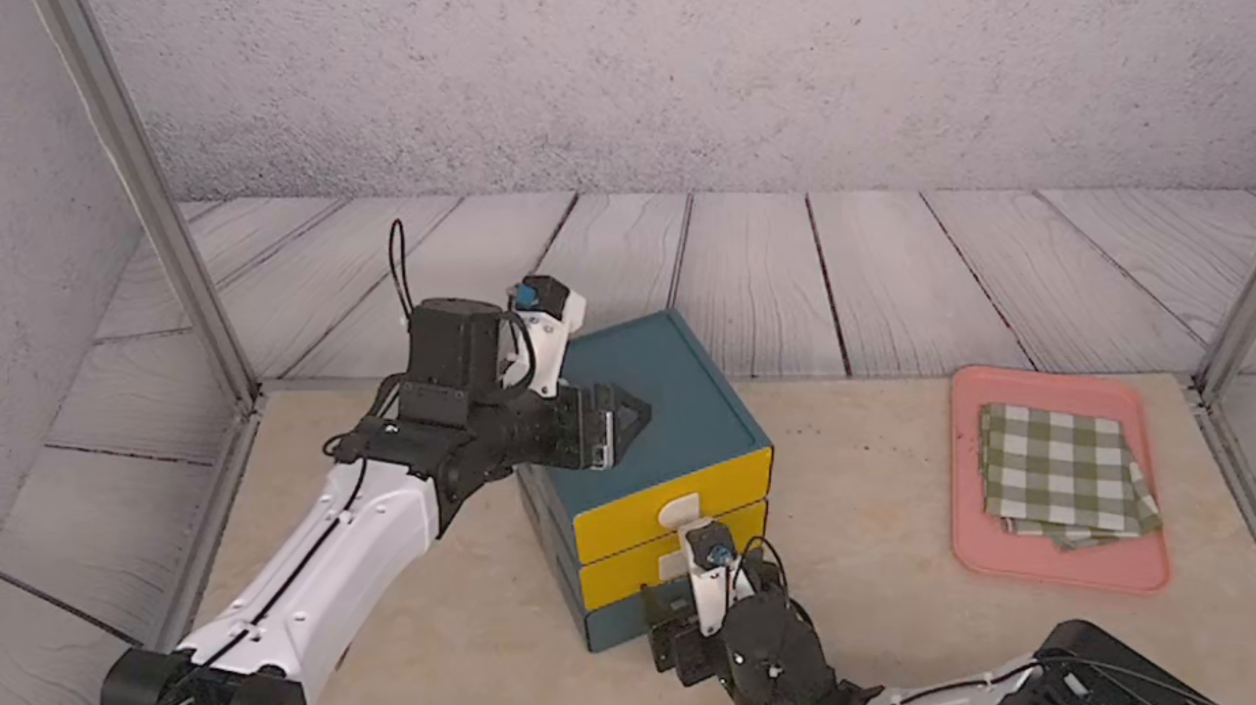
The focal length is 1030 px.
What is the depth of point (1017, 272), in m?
1.16
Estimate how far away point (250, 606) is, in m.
0.52
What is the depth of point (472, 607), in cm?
105.3
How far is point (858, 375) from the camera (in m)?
1.27
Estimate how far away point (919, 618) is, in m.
1.03
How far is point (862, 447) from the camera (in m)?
1.18
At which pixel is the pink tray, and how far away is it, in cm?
(1139, 563), 106.4 cm
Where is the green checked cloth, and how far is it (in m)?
(1058, 476), 1.125 m
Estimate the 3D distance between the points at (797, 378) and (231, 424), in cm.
70.2
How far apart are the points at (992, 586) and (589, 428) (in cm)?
50.8
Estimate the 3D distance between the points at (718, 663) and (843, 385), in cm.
52.2
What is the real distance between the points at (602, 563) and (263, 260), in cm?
56.3
